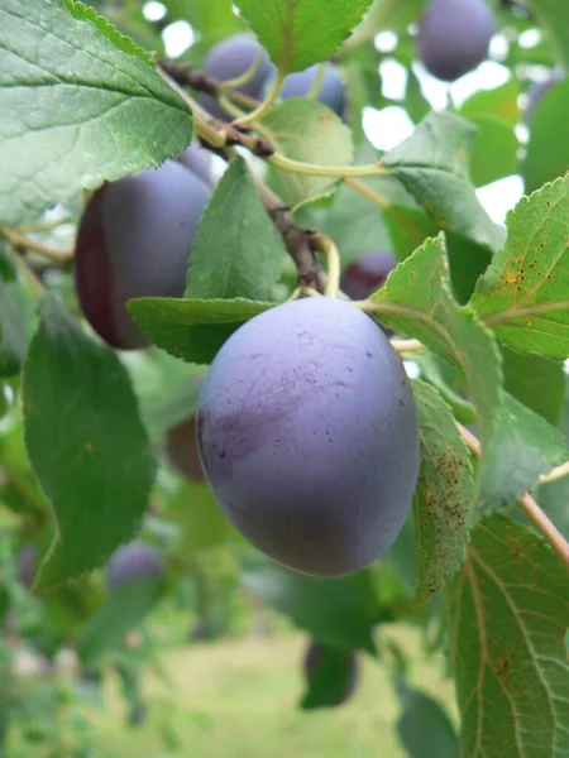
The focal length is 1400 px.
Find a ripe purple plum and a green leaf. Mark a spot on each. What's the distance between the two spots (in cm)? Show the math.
Ripe purple plum: at (311, 436), depth ≈ 20.0 cm
Green leaf: at (82, 444), depth ≈ 26.4 cm
Offset in the image plane ≈ 4.2 cm
Depth offset = 26.4 - 20.0 = 6.4 cm
Distance = sqrt(offset in the image plane^2 + depth offset^2) = sqrt(4.2^2 + 6.4^2) = 7.7 cm
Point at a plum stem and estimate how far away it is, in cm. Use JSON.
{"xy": [330, 262], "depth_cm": 23.1}
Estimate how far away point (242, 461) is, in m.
0.203
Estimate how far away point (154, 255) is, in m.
0.255
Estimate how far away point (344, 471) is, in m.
0.200
